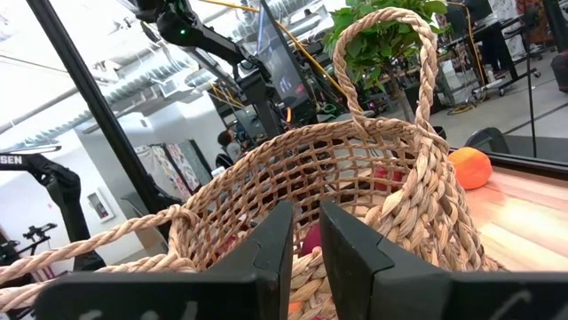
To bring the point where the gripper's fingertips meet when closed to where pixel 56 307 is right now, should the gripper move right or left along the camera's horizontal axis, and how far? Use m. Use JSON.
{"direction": "left", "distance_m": 0.038}

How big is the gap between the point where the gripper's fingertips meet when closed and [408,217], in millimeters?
98

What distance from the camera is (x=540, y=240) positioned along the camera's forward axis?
338 millimetres

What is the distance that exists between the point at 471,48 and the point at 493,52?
0.870ft

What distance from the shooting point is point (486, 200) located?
461mm

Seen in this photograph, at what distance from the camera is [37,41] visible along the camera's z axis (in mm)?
3297

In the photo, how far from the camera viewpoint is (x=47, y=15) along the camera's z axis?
0.662 m

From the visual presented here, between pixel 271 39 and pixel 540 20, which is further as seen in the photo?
pixel 540 20

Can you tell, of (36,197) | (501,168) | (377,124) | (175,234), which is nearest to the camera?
(175,234)

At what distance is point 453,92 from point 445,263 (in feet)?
15.712

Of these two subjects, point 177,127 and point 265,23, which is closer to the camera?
point 265,23

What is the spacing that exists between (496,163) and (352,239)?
621 millimetres

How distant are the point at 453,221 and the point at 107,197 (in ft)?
19.159

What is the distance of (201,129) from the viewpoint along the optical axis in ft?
17.398

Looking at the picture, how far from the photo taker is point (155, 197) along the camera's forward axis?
28.30 inches

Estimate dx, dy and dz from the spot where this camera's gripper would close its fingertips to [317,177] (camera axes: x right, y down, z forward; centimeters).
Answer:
(4.3, 0.5, 31.3)

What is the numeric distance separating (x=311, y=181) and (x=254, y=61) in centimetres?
45.6

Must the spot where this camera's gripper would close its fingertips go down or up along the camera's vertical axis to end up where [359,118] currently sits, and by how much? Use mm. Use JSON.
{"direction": "up", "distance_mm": 70}

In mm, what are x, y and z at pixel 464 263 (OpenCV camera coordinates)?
(132, 74, 204)

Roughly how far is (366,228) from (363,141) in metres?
0.299

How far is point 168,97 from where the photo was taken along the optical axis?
5.190m

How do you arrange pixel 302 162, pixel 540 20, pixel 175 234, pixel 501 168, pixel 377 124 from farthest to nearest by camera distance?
pixel 540 20
pixel 501 168
pixel 302 162
pixel 377 124
pixel 175 234

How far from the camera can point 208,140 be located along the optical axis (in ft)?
17.468

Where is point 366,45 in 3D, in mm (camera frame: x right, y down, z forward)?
(163, -217, 537)

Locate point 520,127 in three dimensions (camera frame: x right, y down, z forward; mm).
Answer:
(2269, -317, 2676)

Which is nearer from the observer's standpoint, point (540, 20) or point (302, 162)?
point (302, 162)

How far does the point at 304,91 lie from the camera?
1.076 m
